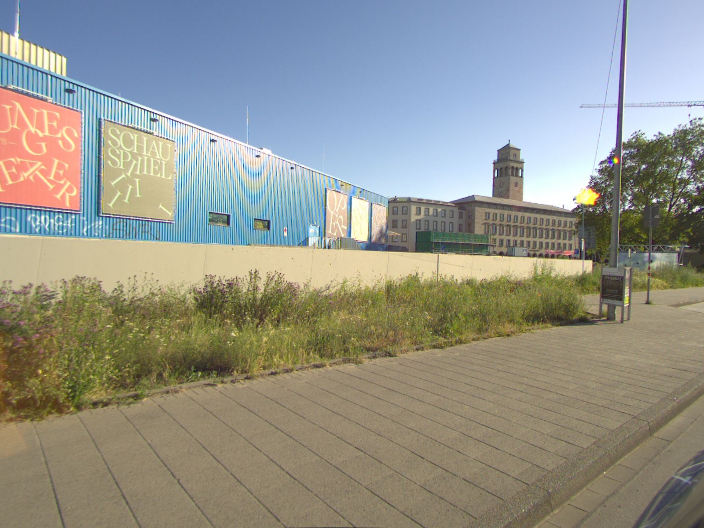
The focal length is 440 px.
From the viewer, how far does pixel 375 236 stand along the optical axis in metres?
50.0

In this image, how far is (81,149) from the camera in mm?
19010

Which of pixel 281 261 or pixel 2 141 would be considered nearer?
pixel 281 261

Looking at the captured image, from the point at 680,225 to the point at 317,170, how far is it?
5493cm

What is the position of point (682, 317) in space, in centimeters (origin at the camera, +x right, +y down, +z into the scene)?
(828, 129, 1132)

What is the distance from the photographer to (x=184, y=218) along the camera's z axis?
2456 cm

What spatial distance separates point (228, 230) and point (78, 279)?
2256 centimetres

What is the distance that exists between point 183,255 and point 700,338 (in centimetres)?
984

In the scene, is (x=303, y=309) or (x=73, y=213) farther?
(x=73, y=213)

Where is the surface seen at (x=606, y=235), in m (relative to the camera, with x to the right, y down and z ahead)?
(41.22, -4.46, 72.55)

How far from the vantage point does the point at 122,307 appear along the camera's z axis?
6.42 meters

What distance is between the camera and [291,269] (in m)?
9.96

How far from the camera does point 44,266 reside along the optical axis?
262 inches

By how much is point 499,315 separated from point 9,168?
18.6 metres

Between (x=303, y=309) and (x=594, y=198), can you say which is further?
(x=594, y=198)

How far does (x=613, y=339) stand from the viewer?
26.3ft

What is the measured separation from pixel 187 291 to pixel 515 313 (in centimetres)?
647

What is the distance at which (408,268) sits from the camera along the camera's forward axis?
1282 cm

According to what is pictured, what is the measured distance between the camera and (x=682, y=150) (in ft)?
227

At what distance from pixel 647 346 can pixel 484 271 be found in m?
8.33

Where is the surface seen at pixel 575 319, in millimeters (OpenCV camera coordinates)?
(5057, 1209, 10125)

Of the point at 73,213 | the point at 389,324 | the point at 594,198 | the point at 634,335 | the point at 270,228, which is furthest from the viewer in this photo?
the point at 594,198

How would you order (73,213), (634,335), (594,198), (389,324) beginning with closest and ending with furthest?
(389,324)
(634,335)
(73,213)
(594,198)
